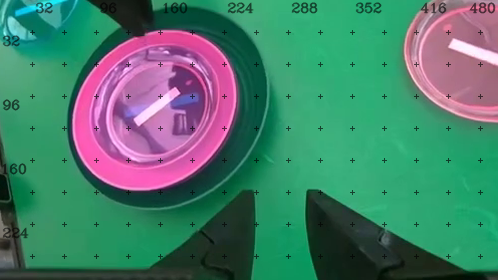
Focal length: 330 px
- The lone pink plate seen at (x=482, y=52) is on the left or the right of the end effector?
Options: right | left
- right
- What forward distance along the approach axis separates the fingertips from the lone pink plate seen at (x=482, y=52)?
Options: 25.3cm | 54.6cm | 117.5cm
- 25.3cm
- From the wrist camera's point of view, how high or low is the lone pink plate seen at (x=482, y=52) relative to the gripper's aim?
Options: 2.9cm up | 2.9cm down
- 2.9cm up
